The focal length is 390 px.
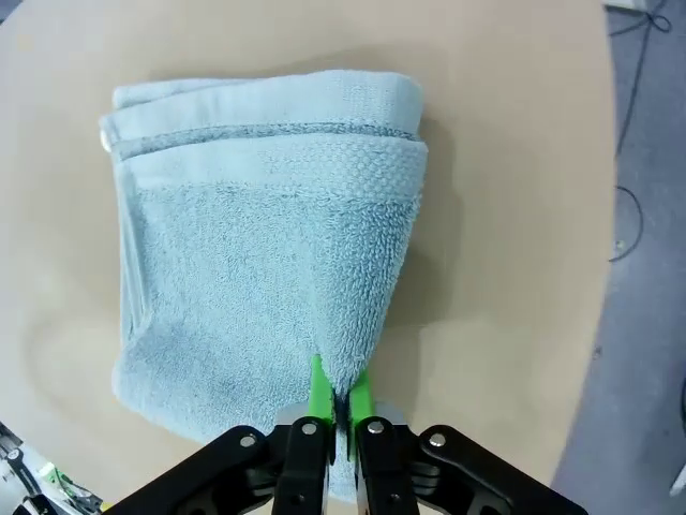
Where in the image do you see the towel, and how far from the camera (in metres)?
(268, 236), 0.165 metres

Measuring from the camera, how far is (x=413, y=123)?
133mm

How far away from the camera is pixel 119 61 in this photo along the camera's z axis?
0.606 ft

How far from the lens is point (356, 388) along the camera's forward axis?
13.8 centimetres

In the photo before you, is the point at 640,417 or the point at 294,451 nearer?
the point at 294,451

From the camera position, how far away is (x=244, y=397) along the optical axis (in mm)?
178

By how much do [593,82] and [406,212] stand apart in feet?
0.317

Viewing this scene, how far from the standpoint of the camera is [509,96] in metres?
0.135

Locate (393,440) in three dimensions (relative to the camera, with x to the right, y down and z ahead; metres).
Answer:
(0.014, 0.051, 0.105)

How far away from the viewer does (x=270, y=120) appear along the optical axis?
0.149m

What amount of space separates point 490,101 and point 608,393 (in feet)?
4.241

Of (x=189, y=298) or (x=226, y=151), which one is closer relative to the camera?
(x=226, y=151)

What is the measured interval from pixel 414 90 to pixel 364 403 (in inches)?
4.40

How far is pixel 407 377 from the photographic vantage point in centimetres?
18.5

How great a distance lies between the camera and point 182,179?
0.564 feet

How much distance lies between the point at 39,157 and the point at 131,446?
0.269 metres

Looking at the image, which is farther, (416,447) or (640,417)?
(640,417)

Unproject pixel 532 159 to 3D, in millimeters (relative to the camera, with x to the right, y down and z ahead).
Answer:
(75, -43, 139)
